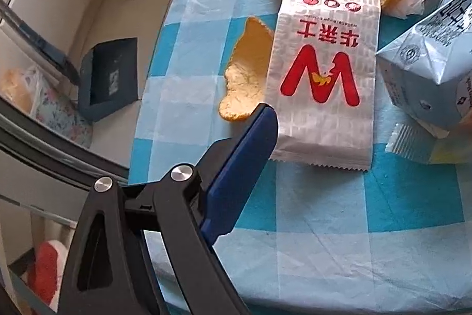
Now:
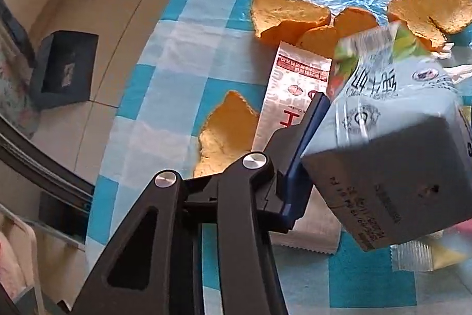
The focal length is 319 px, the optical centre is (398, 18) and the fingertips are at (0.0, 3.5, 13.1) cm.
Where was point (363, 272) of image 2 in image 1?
[401, 187]
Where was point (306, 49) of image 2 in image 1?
out of view
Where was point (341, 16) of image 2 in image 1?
out of view
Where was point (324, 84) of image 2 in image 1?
out of view
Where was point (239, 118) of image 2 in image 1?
[260, 43]
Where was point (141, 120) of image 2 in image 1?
[170, 74]
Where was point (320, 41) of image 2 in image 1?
out of view
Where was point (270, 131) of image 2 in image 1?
[287, 41]
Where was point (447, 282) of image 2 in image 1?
out of view
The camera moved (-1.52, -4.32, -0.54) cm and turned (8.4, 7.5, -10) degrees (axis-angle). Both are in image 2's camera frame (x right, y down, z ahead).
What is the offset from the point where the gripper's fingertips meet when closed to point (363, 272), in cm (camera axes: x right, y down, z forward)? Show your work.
Match in image 1: (401, 187)
Lens distortion: too large to triangulate
Estimated depth ≈ 15.4 cm
Right of the camera ≈ -2.2 cm
Down from the camera ≈ 16.1 cm
From the fingertips = (right, down, depth) - fingertips = (-2.2, 16.1, 15.4) - (0.0, 3.5, 13.1) = (-2.2, 12.6, 2.3) cm
Between the fingers? no
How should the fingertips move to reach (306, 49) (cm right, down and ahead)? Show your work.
Match in image 1: out of view, so can't triangulate
Estimated depth ≈ 24.1 cm
Right of the camera ≈ -7.2 cm
Down from the camera ≈ 2.5 cm
From the fingertips = (right, down, depth) - fingertips = (-7.2, 2.5, 24.1) - (0.0, 3.5, 13.1) = (-7.2, -1.0, 11.0) cm
Between the fingers? no
